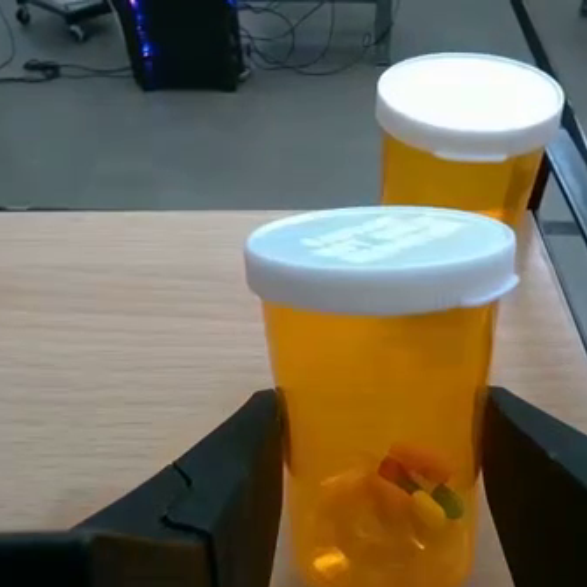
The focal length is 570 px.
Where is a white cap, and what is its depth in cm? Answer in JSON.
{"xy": [384, 260], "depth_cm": 8.3}
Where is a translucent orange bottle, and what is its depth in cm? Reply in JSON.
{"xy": [466, 106], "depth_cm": 12.9}
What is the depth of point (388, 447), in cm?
9.5
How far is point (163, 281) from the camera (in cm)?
19.2
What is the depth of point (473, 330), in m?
0.091
